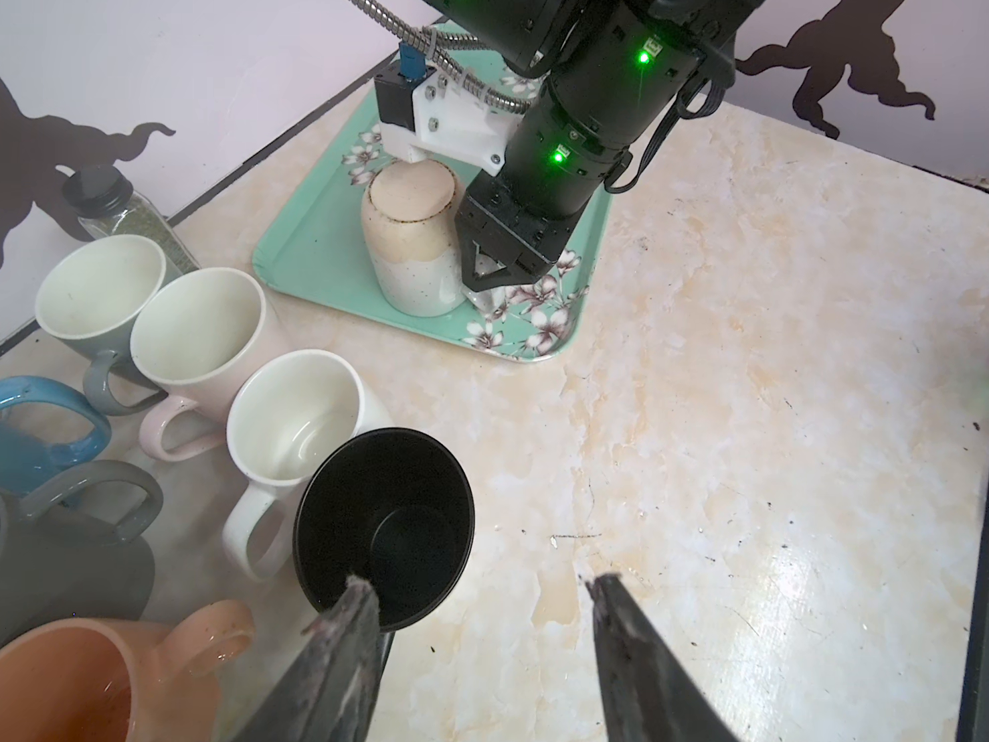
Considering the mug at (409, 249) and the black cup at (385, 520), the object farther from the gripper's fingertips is the mug.
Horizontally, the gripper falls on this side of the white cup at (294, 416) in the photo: right
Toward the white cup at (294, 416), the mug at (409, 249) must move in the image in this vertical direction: down.
